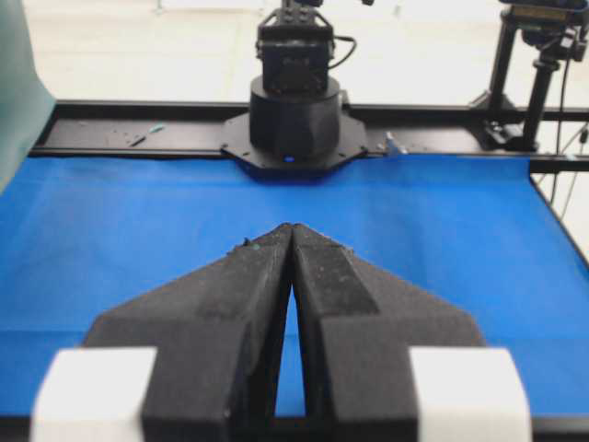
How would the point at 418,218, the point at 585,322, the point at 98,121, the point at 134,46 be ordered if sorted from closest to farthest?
the point at 585,322
the point at 418,218
the point at 98,121
the point at 134,46

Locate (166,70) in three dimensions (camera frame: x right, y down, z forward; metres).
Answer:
(-0.546, -0.676, 2.701)

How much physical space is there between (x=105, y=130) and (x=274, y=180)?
0.300 m

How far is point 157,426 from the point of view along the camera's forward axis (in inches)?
2.90

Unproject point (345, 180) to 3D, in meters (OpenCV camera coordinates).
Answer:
(0.079, -0.046, 0.755)

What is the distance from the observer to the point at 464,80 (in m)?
2.482

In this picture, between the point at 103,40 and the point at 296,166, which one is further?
the point at 103,40

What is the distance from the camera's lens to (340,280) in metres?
0.112

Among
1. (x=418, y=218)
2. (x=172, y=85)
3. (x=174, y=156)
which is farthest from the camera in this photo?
(x=172, y=85)

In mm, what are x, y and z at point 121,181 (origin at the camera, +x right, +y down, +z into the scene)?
(-210, -45, 752)

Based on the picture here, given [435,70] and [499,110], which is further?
[435,70]

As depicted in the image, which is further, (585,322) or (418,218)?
(418,218)

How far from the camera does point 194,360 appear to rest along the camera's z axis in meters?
0.086

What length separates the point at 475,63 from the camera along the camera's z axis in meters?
2.668

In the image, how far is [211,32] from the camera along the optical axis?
316.3 centimetres

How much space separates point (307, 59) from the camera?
29.08 inches

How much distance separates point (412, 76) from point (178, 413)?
2.584 metres

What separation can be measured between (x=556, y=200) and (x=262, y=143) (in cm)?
38.2

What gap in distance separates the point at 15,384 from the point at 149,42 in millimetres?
2781

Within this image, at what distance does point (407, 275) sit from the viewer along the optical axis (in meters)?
0.609

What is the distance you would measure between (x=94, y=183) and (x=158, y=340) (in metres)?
0.699

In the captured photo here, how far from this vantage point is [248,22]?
331.9 centimetres

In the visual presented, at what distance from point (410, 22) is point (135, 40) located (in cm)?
147.7
